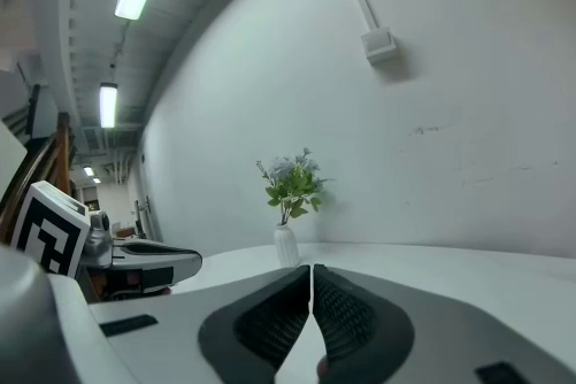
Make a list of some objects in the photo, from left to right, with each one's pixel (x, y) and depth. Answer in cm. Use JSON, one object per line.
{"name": "white vase", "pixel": [284, 239], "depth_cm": 44.0}
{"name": "white electrical box", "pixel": [379, 45], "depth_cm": 37.6}

